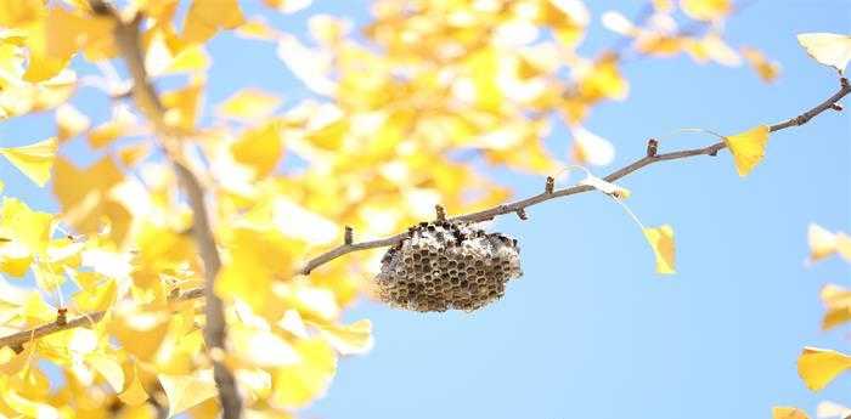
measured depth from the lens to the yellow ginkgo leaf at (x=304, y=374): 112.2 centimeters
